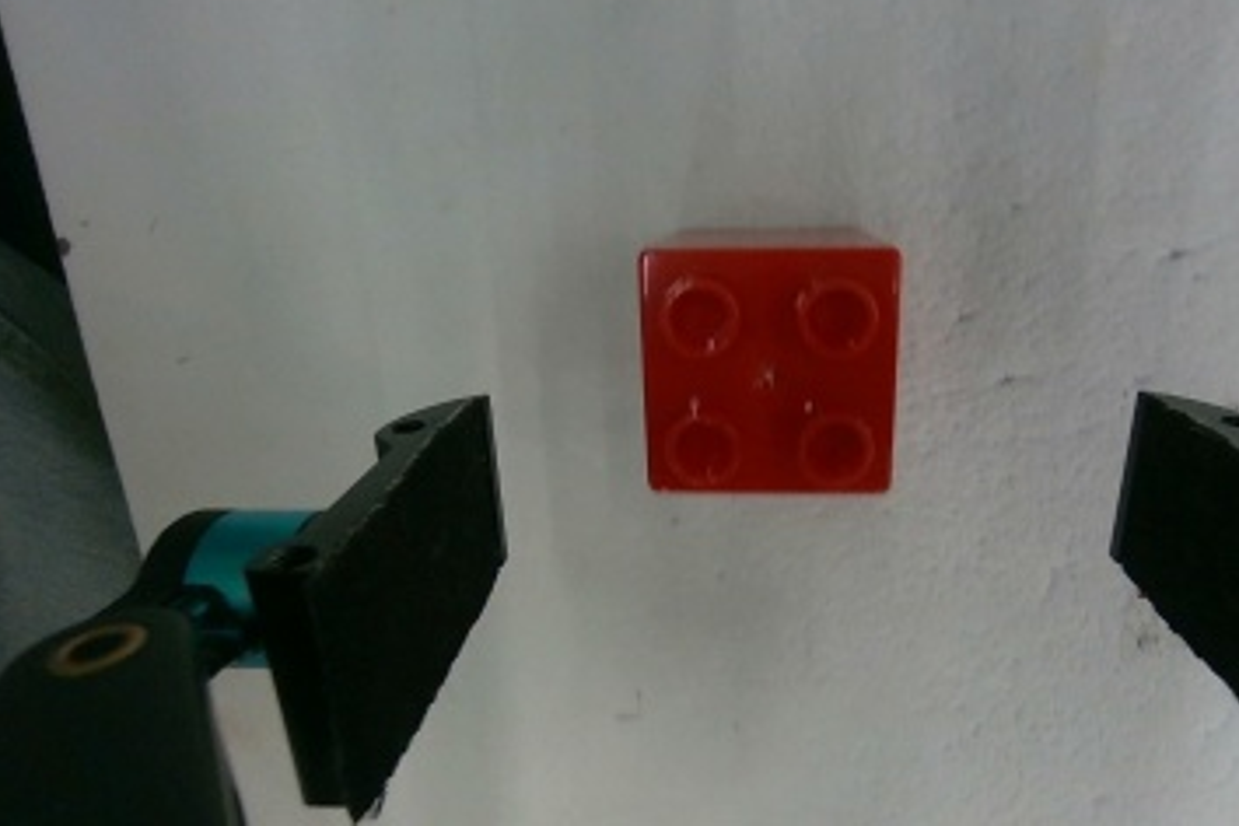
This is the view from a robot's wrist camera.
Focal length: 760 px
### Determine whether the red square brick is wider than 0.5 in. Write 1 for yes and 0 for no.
1

